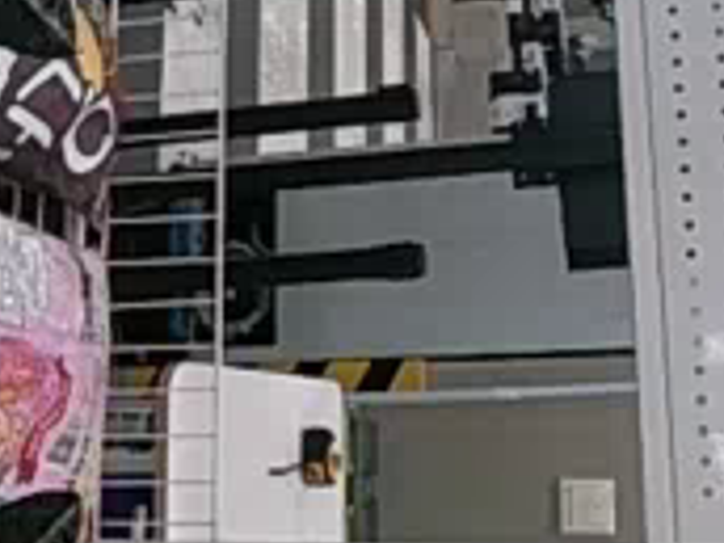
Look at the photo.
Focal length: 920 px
Question: How far away from the viewer does the spot at (x=519, y=145) sit?
Answer: 1.44 metres

Question: Looking at this photo, what's the depth of the spot at (x=486, y=524)?
Answer: 2.09 metres

Question: Check: the spot at (x=637, y=275) nearer than 0.2 metres to camera? Yes or no?
Answer: no

Question: Which is further off, the spot at (x=658, y=39) or the spot at (x=582, y=418)?
Answer: the spot at (x=582, y=418)

